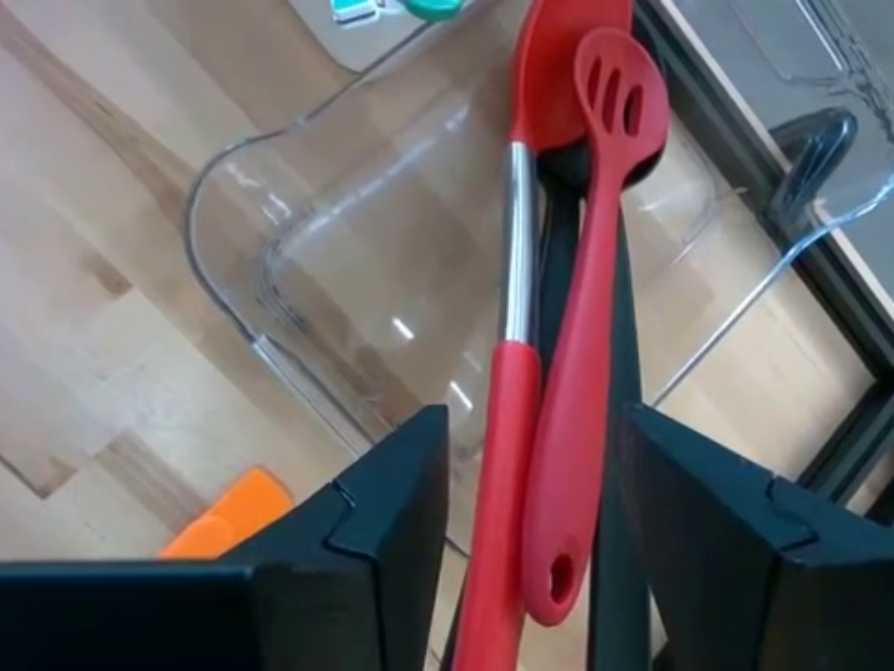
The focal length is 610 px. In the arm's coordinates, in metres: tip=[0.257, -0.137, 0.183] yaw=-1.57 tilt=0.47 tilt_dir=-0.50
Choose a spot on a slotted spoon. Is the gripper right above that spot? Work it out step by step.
Slotted spoon: at (593, 336)
Where the gripper would land: (414, 389)
Gap right in the picture ≈ 0.051 m
Gap up in the picture ≈ 0.023 m
Picture right, in the arm's axes = (cos(yaw), sin(yaw)) = (cos(-1.57), sin(-1.57)) = (0.001, -1.000)
Picture up, in the arm's axes = (-sin(yaw), cos(yaw)) = (1.000, 0.001)
Move = gap right · picture right + gap up · picture up = 0.051 · (0.001, -1.000) + 0.023 · (1.000, 0.001) = (0.023, -0.051) m
Goal = tip + move = (0.257, -0.137) + (0.023, -0.051) = (0.280, -0.188) m
Length of the move = √(0.023² + (-0.051)²) = 0.056 m
Lined up (within 0.02 m)? 0.056 ≥ 0.02, so no
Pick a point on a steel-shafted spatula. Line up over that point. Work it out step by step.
Steel-shafted spatula: at (518, 355)
Where the gripper would land: (414, 389)
Gap right in the picture ≈ 0.022 m
Gap up in the picture ≈ 0.016 m
Picture right, in the arm's axes = (cos(yaw), sin(yaw)) = (cos(-1.57), sin(-1.57)) = (0.001, -1.000)
Picture up, in the arm's axes = (-sin(yaw), cos(yaw)) = (1.000, 0.001)
Move = gap right · picture right + gap up · picture up = 0.022 · (0.001, -1.000) + 0.016 · (1.000, 0.001) = (0.016, -0.022) m
Goal = tip + move = (0.257, -0.137) + (0.016, -0.022) = (0.273, -0.159) m
Length of the move = √(0.016² + (-0.022)²) = 0.027 m
Lined up already (within 0.02 m)? 0.027 ≥ 0.02, so no
